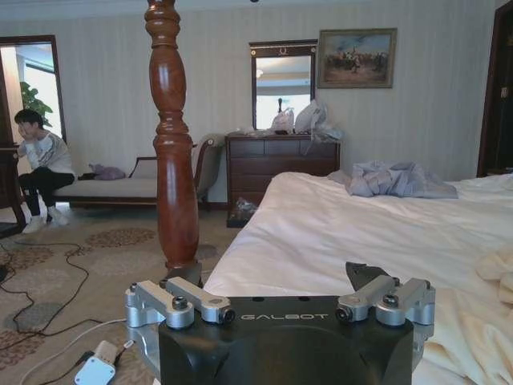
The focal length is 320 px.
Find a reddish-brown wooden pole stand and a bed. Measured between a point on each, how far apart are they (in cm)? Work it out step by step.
Reddish-brown wooden pole stand: pixel (173, 136), depth ≈ 70.0 cm
Bed: pixel (321, 224), depth ≈ 75.0 cm
Offset in the image plane ≈ 39.0 cm
Depth offset = 75.0 - 70.0 = 5.0 cm
Straight-line distance = sqrt(offset in the image plane^2 + depth offset^2) = sqrt(39.0^2 + 5.0^2) = 39.3 cm
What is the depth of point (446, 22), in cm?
330.9
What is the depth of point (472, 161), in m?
3.50
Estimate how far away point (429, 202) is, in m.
1.01
